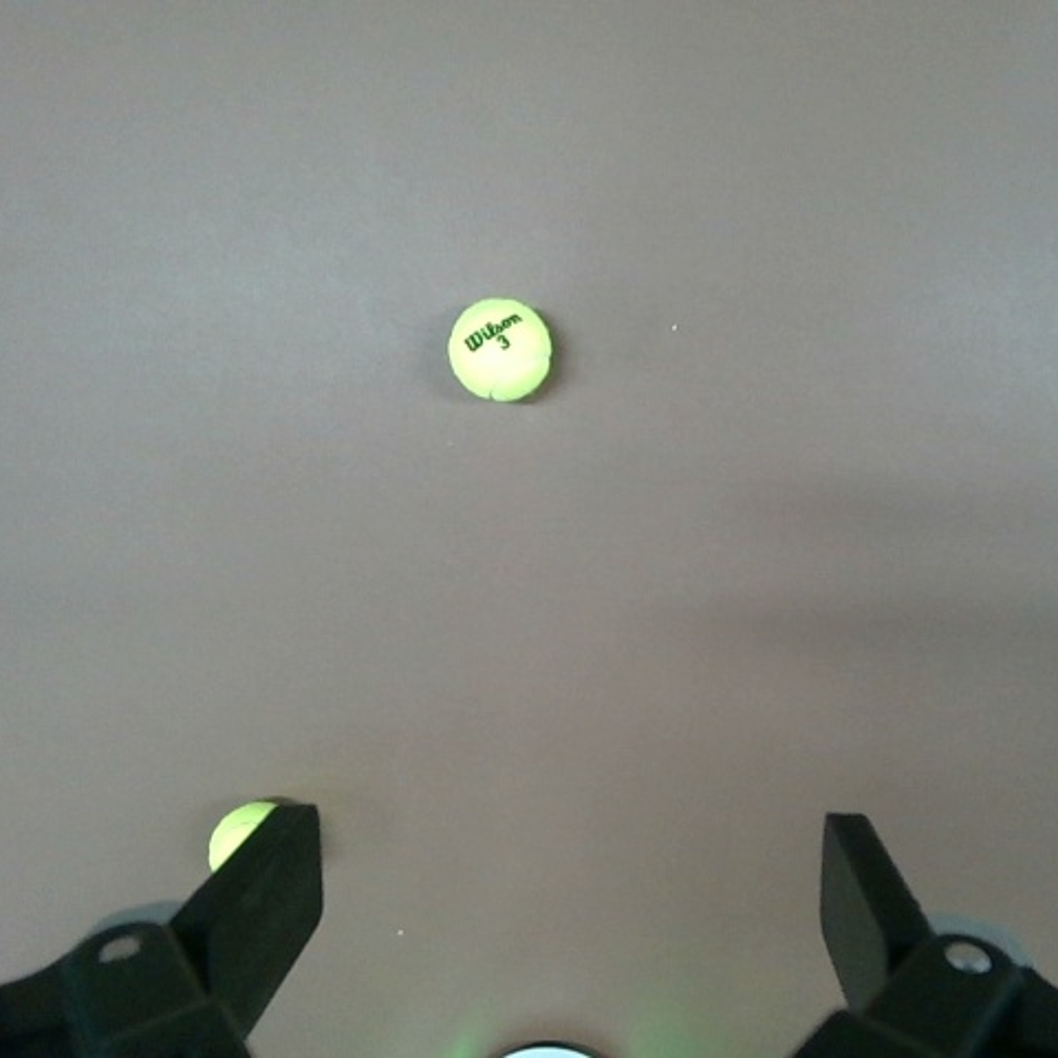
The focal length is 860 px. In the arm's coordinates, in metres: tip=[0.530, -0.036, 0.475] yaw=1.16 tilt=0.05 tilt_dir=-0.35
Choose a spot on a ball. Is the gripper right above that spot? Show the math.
Ball: pixel (499, 342)
Going straight down, the gripper lands at: (610, 532)
Error right in the picture ≈ -0.069 m
Error up in the picture ≈ 0.134 m
Picture right, in the arm's axes = (cos(yaw), sin(yaw)) = (cos(1.16), sin(1.16)) = (0.399, 0.917)
Picture up, in the arm's axes = (-sin(yaw), cos(yaw)) = (-0.917, 0.399)
Move = error right × picture right + error up × picture up = -0.069 × (0.399, 0.917) + 0.134 × (-0.917, 0.399) = (-0.150, -0.010) m
New position = tip + move = (0.530, -0.036) + (-0.150, -0.010) = (0.380, -0.046) m
Distance to move = √((-0.150)² + (-0.010)²) = 0.150 m
Lined up (within 0.02 m)? 0.150 ≥ 0.02, so no
